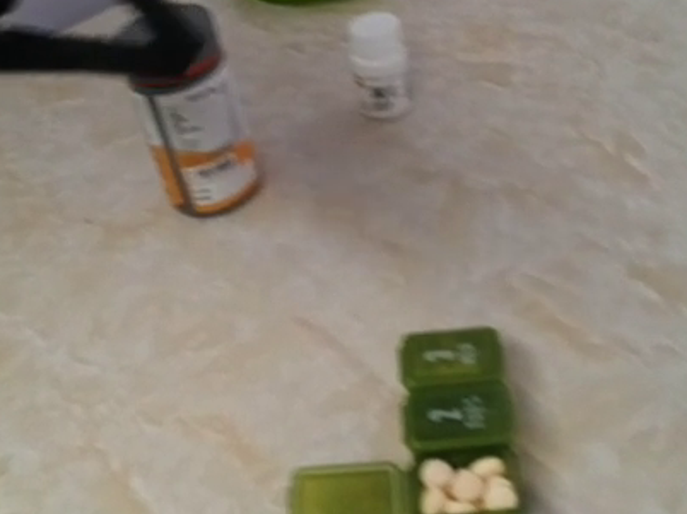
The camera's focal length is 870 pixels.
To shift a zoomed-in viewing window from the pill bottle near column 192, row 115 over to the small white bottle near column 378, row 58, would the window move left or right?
right
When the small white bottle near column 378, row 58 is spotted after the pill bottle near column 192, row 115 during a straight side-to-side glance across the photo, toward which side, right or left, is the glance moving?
right
